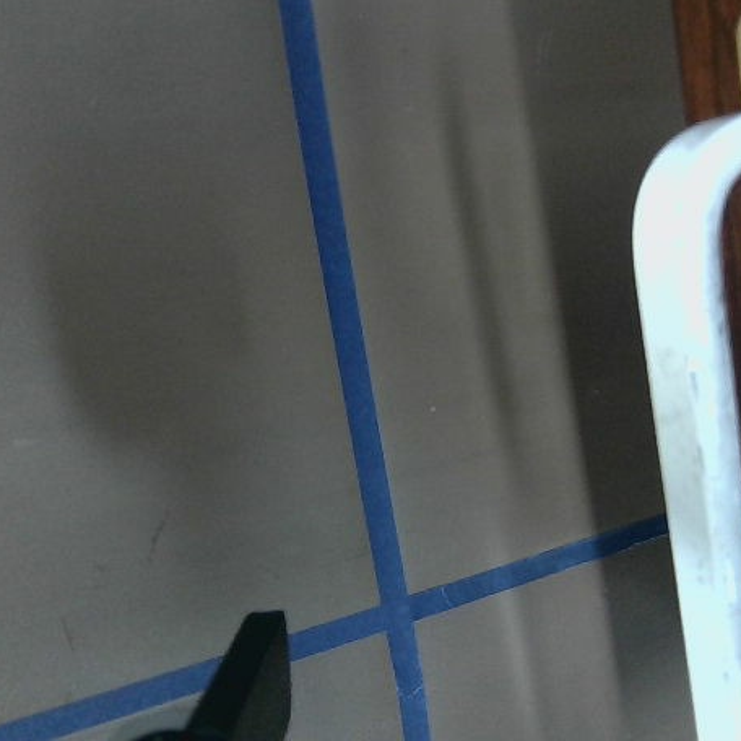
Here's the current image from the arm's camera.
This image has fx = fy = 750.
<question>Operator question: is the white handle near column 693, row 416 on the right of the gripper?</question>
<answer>yes</answer>
